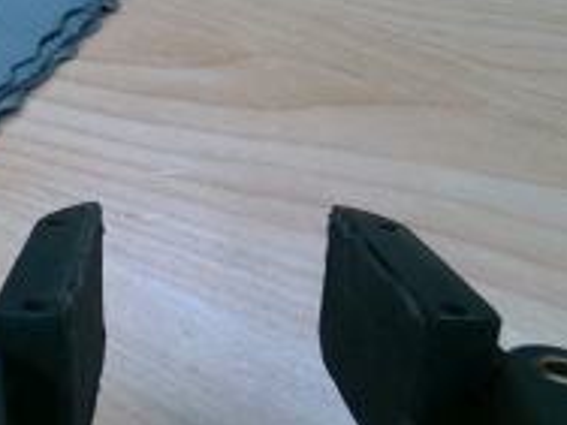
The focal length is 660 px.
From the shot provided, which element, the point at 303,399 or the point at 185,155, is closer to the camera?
the point at 303,399

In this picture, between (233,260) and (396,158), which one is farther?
(396,158)

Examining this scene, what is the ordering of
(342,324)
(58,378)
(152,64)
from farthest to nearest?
(152,64), (342,324), (58,378)

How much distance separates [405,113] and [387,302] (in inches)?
4.56

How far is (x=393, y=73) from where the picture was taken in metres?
0.20

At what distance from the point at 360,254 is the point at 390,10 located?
14.7 centimetres

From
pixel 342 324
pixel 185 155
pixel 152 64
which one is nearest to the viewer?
pixel 342 324

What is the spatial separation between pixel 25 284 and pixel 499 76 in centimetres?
16.2

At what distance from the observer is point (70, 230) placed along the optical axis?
90 millimetres

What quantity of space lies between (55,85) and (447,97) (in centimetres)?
11.4

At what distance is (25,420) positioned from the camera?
70 millimetres

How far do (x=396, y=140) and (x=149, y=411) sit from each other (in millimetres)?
98

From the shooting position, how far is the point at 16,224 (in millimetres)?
162

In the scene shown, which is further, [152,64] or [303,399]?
[152,64]

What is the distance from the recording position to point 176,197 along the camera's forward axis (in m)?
0.17

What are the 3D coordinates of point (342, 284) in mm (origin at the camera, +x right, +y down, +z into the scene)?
(8, 11, 98)

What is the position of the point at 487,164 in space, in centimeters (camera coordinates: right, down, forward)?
(5.1, -1.2, 18.0)

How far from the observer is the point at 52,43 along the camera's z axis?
20.0 centimetres

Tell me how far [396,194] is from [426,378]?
100 mm

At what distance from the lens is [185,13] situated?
217 mm

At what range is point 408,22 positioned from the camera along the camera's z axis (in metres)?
0.22

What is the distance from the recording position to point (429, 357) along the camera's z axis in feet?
0.25

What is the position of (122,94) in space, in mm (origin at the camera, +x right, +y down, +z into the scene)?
(-48, -35, 193)
